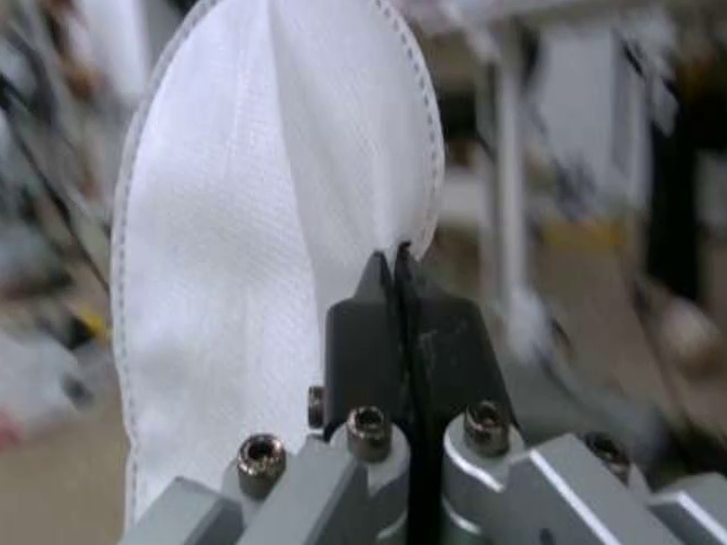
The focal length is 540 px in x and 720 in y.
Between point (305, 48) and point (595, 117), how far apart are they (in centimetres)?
338.8

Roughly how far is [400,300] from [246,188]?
2.25 inches

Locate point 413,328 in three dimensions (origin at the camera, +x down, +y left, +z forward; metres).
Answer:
(0.009, -0.010, 0.113)

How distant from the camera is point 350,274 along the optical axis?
0.149 meters

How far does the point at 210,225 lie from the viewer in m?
0.159

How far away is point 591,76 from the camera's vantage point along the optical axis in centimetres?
316.7

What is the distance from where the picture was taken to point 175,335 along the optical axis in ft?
0.532

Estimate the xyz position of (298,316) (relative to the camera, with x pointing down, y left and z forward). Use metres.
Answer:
(0.009, 0.018, 0.151)

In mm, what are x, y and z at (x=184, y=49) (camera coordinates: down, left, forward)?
(-52, 56, 169)

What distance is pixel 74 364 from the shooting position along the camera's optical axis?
1565mm

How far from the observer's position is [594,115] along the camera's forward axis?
3.200 meters

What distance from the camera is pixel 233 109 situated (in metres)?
0.160

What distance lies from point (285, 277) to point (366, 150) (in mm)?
35

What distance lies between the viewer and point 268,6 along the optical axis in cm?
16.3

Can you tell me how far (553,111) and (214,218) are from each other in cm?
346.4

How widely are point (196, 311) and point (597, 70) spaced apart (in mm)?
3417

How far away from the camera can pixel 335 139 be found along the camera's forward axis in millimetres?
154

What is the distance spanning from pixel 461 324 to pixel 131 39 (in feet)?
10.842
